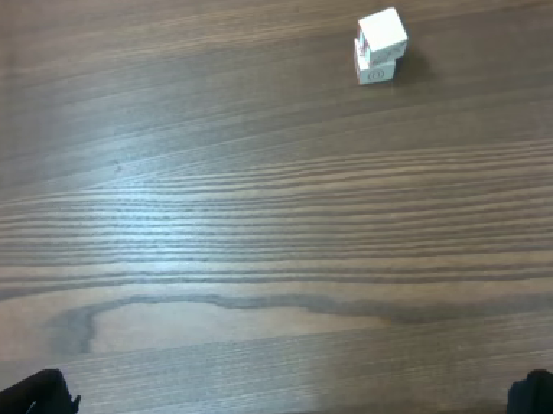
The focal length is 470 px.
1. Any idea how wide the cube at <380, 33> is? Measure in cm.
3.4 cm.
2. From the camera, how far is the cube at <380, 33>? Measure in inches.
14.2 in.
